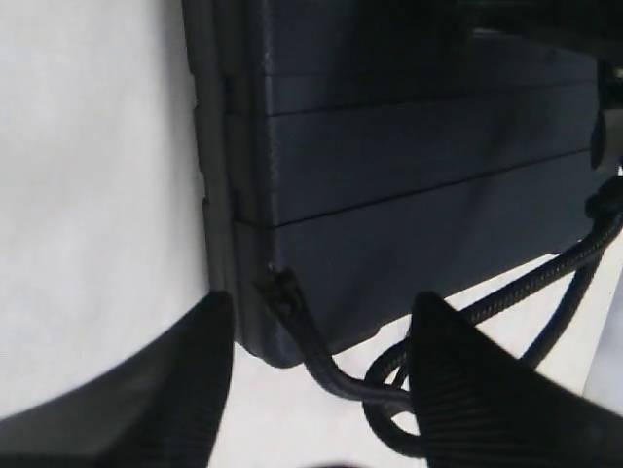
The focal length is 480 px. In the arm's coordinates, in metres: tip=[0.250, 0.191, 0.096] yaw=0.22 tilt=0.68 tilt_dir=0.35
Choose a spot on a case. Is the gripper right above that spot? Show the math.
Case: at (409, 166)
Where the gripper would land: (161, 246)
Gap right in the image ≈ 0.086 m
Gap up in the image ≈ 0.031 m
Image right, in the arm's axes = (cos(yaw), sin(yaw)) = (cos(0.22), sin(0.22)) = (0.976, 0.218)
Image up, in the arm's axes = (-sin(yaw), cos(yaw)) = (-0.218, 0.976)
Move = gap right × image right + gap up × image up = 0.086 × (0.976, 0.218) + 0.031 × (-0.218, 0.976) = (0.077, 0.049) m
New position = tip + move = (0.250, 0.191) + (0.077, 0.049) = (0.327, 0.240) m
Length of the move = √(0.077² + 0.049²) = 0.091 m
Lined up (within 0.02 m)? 0.091 ≥ 0.02, so no
